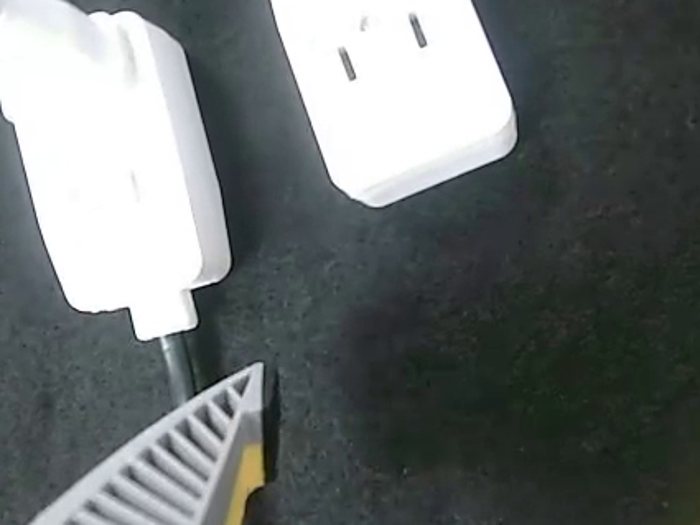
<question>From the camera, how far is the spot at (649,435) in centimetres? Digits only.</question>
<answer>13.0</answer>
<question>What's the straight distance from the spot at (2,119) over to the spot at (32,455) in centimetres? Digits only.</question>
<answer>7.0</answer>
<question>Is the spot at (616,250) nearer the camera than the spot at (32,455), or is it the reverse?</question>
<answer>spot at (616,250)</answer>
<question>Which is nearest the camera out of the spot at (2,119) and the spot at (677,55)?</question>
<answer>spot at (677,55)</answer>
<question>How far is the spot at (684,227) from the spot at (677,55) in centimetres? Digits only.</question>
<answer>2.9</answer>
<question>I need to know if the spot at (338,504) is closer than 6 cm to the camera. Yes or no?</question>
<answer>No.</answer>
